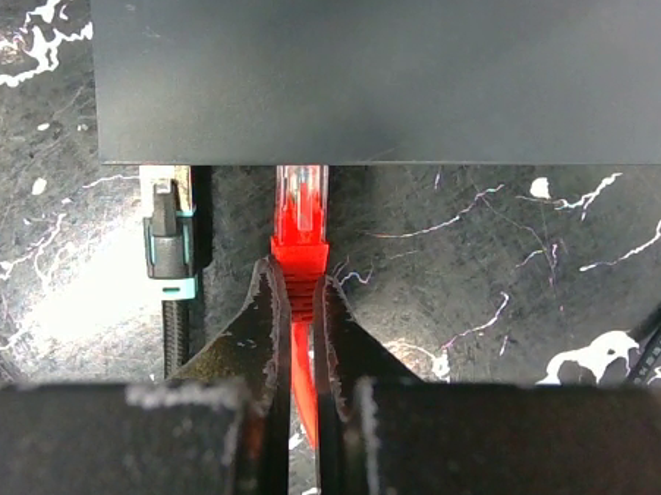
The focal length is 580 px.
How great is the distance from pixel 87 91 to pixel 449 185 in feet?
0.317

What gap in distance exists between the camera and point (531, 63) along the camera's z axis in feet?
0.409

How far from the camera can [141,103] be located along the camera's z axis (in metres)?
0.117

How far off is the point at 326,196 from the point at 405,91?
0.034 m

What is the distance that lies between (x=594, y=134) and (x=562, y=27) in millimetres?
25

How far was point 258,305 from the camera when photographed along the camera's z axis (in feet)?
0.383

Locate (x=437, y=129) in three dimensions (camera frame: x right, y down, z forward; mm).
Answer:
(23, -26, 126)

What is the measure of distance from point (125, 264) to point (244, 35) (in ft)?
0.229

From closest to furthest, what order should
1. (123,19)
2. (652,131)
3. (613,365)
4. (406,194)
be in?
(123,19) → (652,131) → (406,194) → (613,365)

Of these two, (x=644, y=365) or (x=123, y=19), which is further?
(x=644, y=365)

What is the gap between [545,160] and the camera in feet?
0.430

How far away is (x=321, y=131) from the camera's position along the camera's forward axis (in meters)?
0.123

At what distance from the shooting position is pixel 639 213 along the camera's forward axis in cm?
16.5

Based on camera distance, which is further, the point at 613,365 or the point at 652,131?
the point at 613,365

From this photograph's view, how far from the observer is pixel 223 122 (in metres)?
0.120

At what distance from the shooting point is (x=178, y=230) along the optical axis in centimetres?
14.9

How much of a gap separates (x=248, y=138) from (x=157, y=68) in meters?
0.023

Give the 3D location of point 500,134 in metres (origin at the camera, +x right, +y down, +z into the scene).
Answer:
(0.038, -0.025, 0.128)

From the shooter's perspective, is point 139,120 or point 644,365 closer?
point 139,120

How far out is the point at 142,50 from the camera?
0.114 m

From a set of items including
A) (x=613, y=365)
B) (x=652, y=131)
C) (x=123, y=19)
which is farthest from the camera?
(x=613, y=365)

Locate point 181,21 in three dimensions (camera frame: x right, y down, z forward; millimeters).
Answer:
(-30, -46, 113)

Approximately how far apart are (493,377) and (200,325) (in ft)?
0.284
